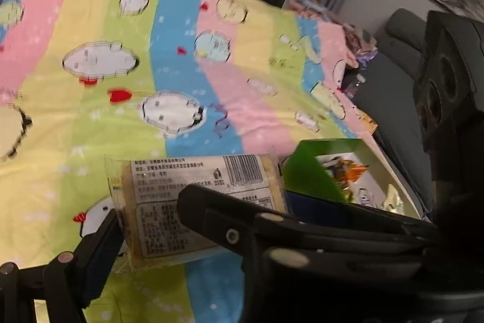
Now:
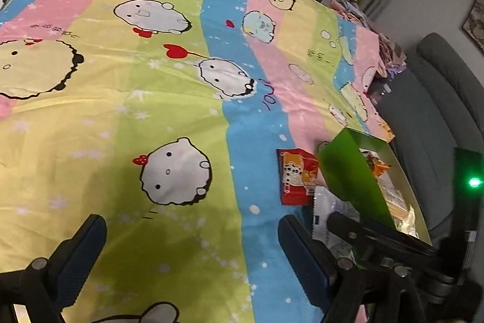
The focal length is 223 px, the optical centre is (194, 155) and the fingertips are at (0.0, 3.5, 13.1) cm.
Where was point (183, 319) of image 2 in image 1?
out of view
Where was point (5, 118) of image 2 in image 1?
out of view
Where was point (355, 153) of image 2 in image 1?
[314, 166]
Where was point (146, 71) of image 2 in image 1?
[87, 124]
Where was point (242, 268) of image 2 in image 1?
[187, 312]
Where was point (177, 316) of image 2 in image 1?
out of view
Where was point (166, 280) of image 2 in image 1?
out of view
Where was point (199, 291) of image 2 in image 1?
out of view
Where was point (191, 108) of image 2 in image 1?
[131, 154]
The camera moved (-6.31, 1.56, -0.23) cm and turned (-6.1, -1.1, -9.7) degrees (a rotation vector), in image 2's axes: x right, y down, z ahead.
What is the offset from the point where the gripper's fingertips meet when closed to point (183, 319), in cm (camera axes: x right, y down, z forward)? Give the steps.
Match in image 1: out of view, so can't triangulate
Depth ≈ 12.5 cm
Right of the camera ≈ -0.8 cm
Down from the camera ≈ 11.4 cm
Offset = (right, down, depth) - fingertips = (-0.8, 11.4, 12.5) - (0.0, 3.5, 13.1) = (-0.8, 7.9, -0.6) cm
If I closed now, would that point be between the fingertips? no
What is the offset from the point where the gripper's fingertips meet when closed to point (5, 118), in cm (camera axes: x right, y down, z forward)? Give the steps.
Match in image 1: out of view, so can't triangulate
Depth ≈ 15.2 cm
Right of the camera ≈ -17.9 cm
Down from the camera ≈ -3.5 cm
Offset = (right, down, depth) - fingertips = (-17.9, -3.5, 15.2) - (0.0, 3.5, 13.1) = (-17.9, -7.0, 2.1) cm
If I closed now, would that point be between the fingertips? no
